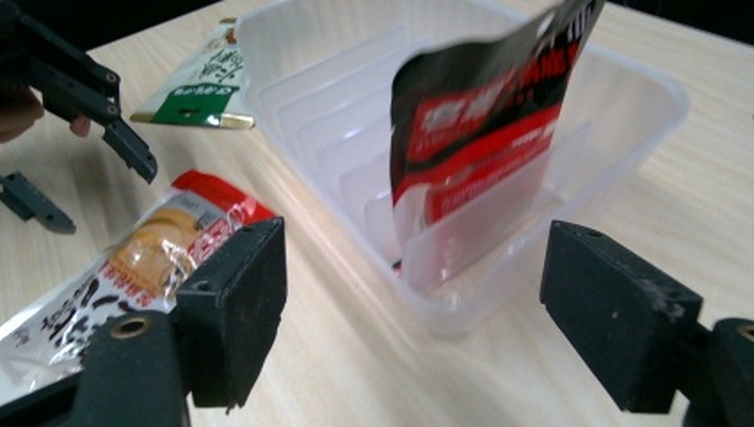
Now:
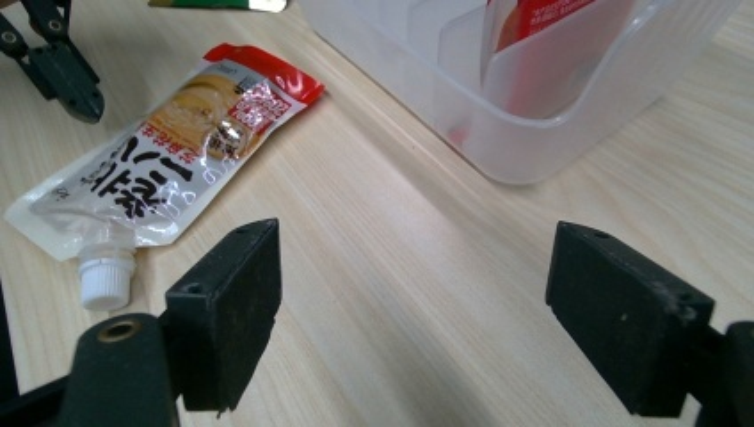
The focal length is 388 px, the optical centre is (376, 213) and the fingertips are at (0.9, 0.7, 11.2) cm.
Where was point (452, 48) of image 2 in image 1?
[376, 224]
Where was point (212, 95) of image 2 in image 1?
[172, 232]
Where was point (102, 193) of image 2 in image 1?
[58, 342]
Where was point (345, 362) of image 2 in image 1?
out of view
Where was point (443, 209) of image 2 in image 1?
[378, 355]
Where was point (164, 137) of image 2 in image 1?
[124, 278]
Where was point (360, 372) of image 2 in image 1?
out of view
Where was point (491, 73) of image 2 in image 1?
[407, 256]
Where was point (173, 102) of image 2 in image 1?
[135, 240]
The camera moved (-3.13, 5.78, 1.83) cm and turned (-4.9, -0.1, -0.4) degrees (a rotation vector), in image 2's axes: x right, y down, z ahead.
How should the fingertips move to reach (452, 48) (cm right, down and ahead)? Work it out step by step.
Match in image 1: (376, 224)
Lens distortion: small
Without the rotation = (376, 224) rotated by (4.9, 0.1, 0.4) degrees = (377, 191)
Shift in y = 191 - 48 = 143 px
Pixels from centre = 191 - 213 = -22 px
Depth = (focal length × move down - pixels from centre × move ahead) / shift = (388 × 5.78 - (-22) × 1.83) / 143 = (2242.64 - (-40.26)) / 143 = 2282.9 / 143 = 16.0 cm
Right of the camera = (x - centre x) × depth / focal length = (452 - 376) × 16.0 / 388 = 3.1 cm
Down from the camera = (y - centre y) × depth / focal length = (48 - 213) × 16.0 / 388 = -6.8 cm
Offset = (right, down, depth) - fingertips = (3.1, -6.8, 16.0) - (0.9, 0.7, 11.2) = (2.2, -7.5, 4.8) cm
Between the fingers? no
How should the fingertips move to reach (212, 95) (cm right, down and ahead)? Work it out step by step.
Match in image 1: (172, 232)
Lens distortion: small
Without the rotation = (172, 232) rotated by (4.9, 0.1, 0.4) degrees = (173, 197)
Shift in y = 197 - 95 = 102 px
Pixels from centre = 197 - 213 = -16 px
Depth = (focal length × move down - pixels from centre × move ahead) / shift = (388 × 5.78 - (-16) × 1.83) / 102 = (2242.64 - (-29.28)) / 102 = 2271.92 / 102 = 22.3 cm
Right of the camera = (x - centre x) × depth / focal length = (212 - 376) × 22.3 / 388 = -9.4 cm
Down from the camera = (y - centre y) × depth / focal length = (95 - 213) × 22.3 / 388 = -6.8 cm
Offset = (right, down, depth) - fingertips = (-9.4, -6.8, 22.3) - (0.9, 0.7, 11.2) = (-10.3, -7.5, 11.1) cm
Between the fingers? no
